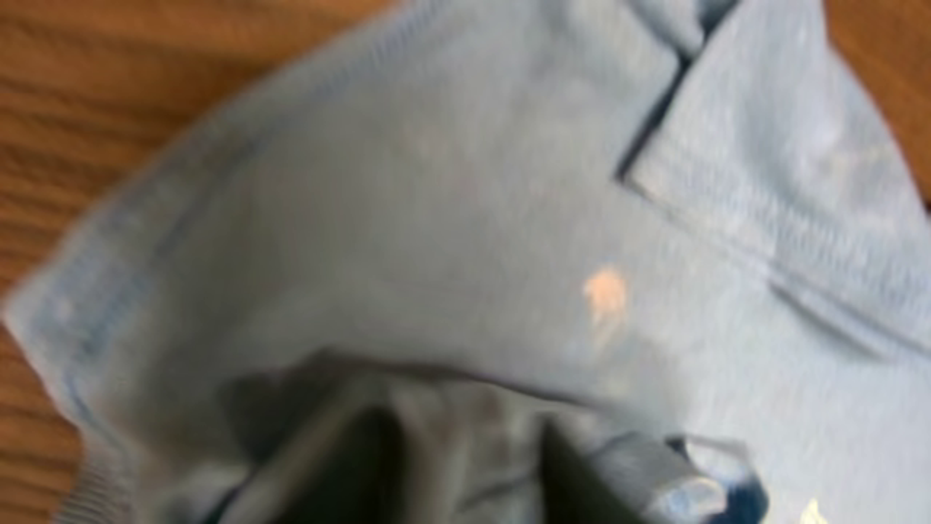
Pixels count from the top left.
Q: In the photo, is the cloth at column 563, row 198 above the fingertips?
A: Yes.
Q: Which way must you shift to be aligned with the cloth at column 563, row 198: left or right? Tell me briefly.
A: I'd say right.
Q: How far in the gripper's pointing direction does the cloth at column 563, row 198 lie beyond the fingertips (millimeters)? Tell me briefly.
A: 54 millimetres in the pointing direction.
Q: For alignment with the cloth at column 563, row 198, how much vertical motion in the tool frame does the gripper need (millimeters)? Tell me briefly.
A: Target offset 31 millimetres up.
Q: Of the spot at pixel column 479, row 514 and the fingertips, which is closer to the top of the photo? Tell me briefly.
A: The fingertips are closer to the top edge than the spot at pixel column 479, row 514.
